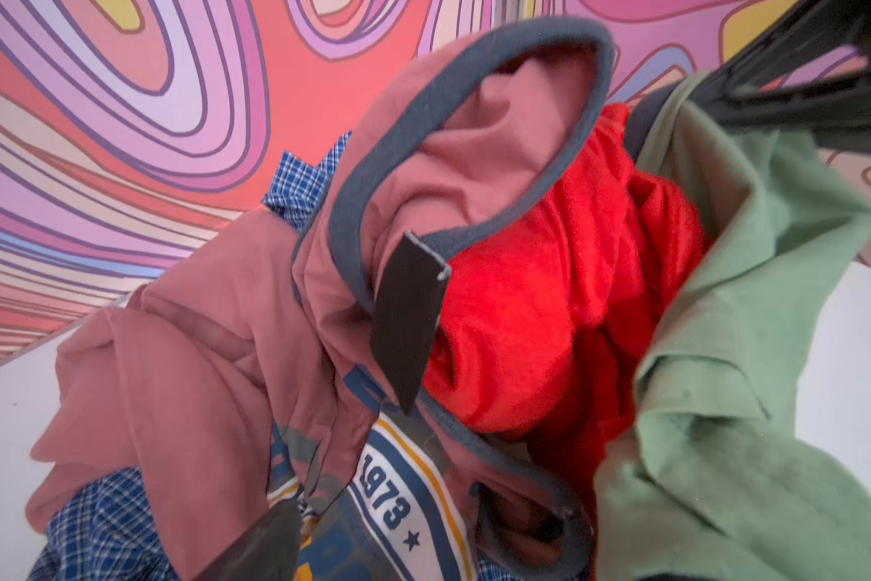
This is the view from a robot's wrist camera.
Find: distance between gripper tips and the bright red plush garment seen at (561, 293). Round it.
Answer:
3 in away.
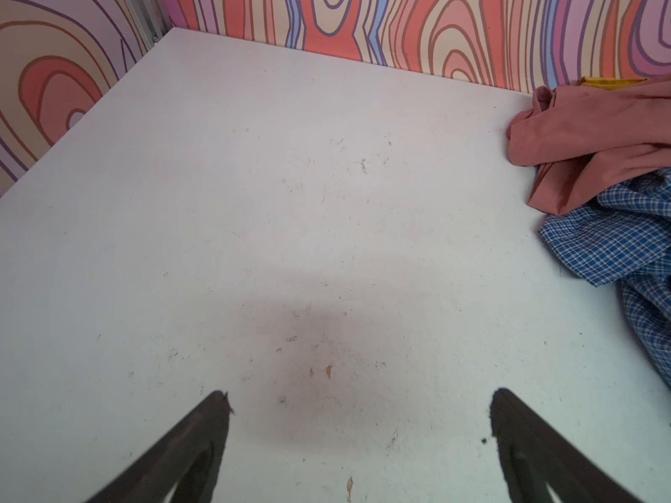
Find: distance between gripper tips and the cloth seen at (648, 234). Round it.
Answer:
11 in away.
